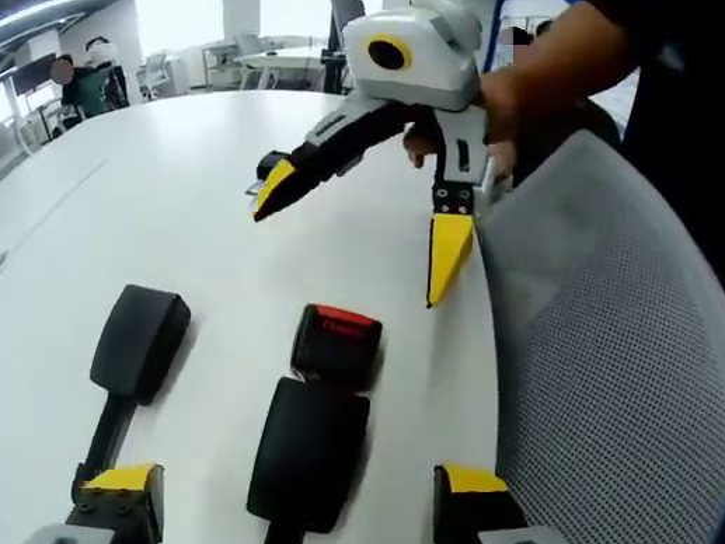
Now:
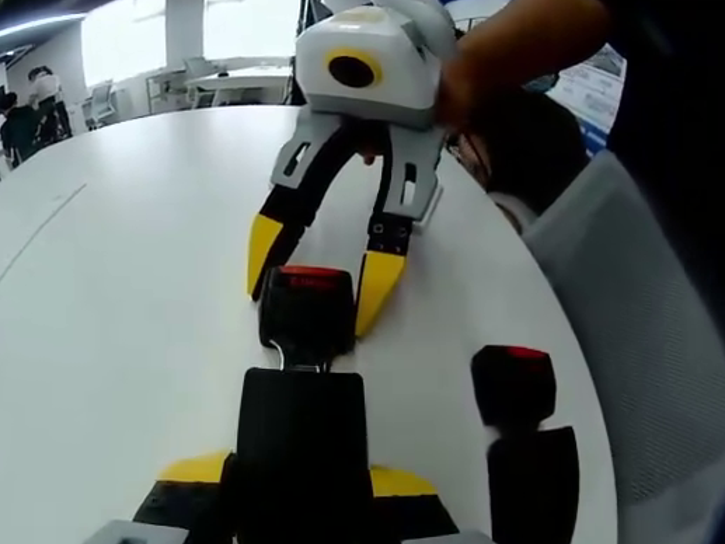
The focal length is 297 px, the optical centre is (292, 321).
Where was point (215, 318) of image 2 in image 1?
[147, 262]
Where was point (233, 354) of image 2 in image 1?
[147, 284]
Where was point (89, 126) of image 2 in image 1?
[142, 93]
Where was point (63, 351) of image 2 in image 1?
[61, 276]
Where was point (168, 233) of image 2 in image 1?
[146, 204]
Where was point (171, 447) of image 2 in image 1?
[95, 334]
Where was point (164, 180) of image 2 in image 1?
[163, 161]
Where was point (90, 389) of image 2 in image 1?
[68, 298]
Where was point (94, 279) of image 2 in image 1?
[92, 233]
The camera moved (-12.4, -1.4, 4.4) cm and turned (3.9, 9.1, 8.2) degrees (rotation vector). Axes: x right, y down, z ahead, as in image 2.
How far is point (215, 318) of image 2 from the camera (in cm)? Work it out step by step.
In image 1: (147, 262)
Lens distortion: too large to triangulate
Depth by eye: about 17.4 cm
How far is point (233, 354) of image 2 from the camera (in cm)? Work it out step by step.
In image 1: (147, 284)
Lens distortion: too large to triangulate
Depth by eye: about 16.0 cm
